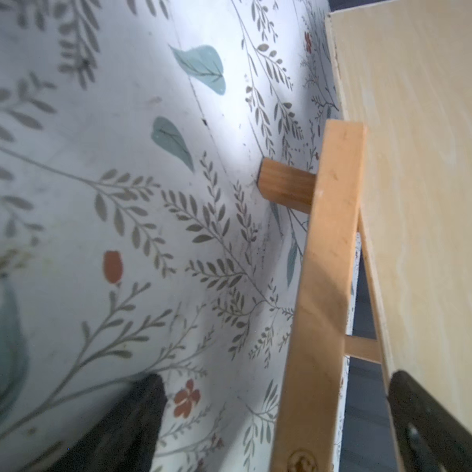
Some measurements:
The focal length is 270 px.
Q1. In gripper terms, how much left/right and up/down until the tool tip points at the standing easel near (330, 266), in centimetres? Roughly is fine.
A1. 2 cm to the right and 3 cm up, then it's aligned.

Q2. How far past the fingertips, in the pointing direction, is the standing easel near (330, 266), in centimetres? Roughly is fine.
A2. The standing easel near (330, 266): 3 cm.

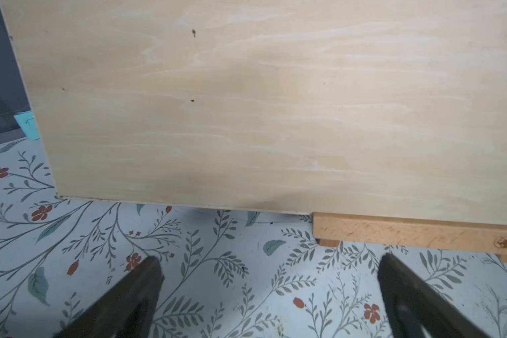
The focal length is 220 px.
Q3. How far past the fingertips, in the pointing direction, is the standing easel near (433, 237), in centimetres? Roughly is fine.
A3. The standing easel near (433, 237): 6 cm.

